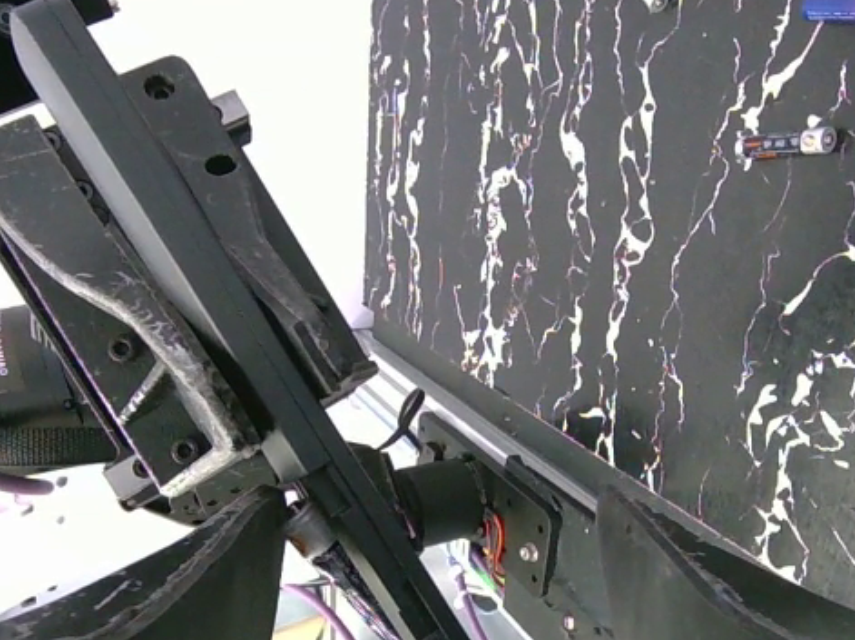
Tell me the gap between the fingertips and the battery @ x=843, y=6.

About 25.5 cm straight-line.

